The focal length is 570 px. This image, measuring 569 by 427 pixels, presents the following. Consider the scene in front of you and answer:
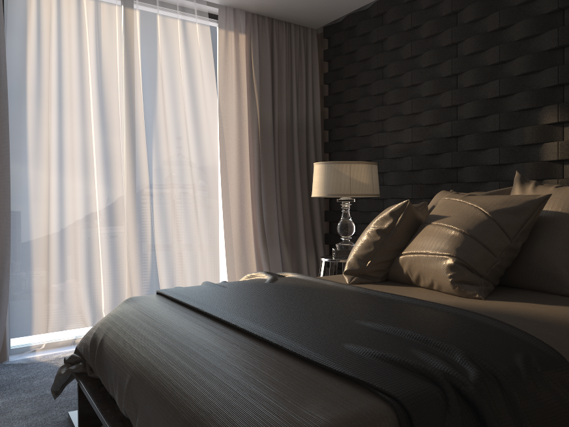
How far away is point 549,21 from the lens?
2.94m

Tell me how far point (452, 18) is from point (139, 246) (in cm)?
265

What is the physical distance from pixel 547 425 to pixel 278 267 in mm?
3515

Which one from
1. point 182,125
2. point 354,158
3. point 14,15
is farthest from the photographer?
point 354,158

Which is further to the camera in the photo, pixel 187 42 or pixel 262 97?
pixel 262 97

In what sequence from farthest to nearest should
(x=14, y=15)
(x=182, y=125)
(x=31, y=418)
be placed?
(x=182, y=125), (x=14, y=15), (x=31, y=418)

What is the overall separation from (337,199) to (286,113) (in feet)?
4.38

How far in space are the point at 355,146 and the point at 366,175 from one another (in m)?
0.97

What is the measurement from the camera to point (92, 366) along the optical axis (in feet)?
7.70

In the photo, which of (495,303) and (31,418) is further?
(31,418)

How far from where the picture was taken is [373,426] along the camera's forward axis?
1125 millimetres

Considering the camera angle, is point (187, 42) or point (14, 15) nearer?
point (14, 15)

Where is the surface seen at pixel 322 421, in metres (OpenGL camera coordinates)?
(0.08, -0.41, -1.13)

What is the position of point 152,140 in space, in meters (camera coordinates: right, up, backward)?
(-0.94, 0.53, -4.29)

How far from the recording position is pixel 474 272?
213cm

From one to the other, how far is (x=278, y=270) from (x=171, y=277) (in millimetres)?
865

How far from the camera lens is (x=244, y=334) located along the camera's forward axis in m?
1.74

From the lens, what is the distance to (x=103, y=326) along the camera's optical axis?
2.43 meters

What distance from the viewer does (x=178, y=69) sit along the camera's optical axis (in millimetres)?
4334

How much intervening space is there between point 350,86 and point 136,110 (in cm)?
168

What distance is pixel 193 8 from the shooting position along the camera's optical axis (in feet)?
14.4

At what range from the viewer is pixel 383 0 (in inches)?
166

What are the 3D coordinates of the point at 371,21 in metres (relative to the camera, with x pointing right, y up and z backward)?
(0.67, 1.48, -4.37)
